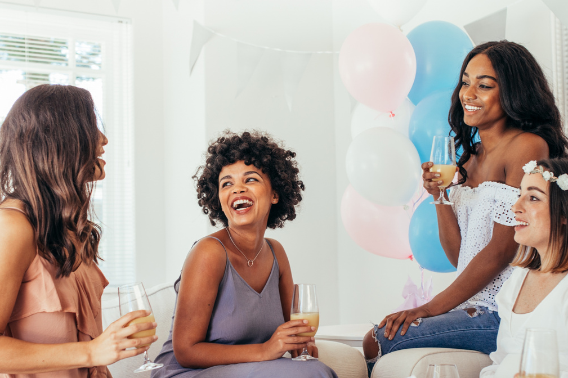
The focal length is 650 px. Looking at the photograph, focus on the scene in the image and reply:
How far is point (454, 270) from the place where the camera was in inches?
109

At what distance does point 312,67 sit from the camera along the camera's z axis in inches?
179

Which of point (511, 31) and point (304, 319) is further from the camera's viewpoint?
point (511, 31)

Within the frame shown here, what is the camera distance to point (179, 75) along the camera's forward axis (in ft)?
15.0

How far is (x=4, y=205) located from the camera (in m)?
1.43

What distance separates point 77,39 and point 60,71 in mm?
270

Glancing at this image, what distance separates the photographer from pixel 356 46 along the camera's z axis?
3.08m

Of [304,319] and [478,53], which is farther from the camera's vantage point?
[478,53]

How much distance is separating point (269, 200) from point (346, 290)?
2.40 meters

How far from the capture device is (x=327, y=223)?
179 inches

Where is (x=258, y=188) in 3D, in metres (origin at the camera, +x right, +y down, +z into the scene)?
(-0.09, 0.00, 2.13)

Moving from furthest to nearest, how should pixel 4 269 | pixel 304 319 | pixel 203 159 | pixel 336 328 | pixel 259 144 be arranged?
pixel 203 159 → pixel 336 328 → pixel 259 144 → pixel 304 319 → pixel 4 269

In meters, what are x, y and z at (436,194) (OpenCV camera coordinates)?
(0.54, 0.02, 2.33)

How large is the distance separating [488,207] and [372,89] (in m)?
1.01

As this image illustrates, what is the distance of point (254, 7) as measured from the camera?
431 centimetres

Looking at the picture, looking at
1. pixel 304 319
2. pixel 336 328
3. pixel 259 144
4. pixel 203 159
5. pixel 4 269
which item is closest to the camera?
pixel 4 269

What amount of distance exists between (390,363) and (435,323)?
221 millimetres

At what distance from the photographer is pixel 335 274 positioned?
180 inches

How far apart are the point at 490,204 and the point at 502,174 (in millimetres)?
111

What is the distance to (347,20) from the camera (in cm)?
447

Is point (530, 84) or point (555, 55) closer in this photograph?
point (530, 84)

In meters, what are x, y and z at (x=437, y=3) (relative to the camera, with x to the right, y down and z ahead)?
(0.86, -1.04, 3.74)

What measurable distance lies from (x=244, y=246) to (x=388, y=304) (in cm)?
219
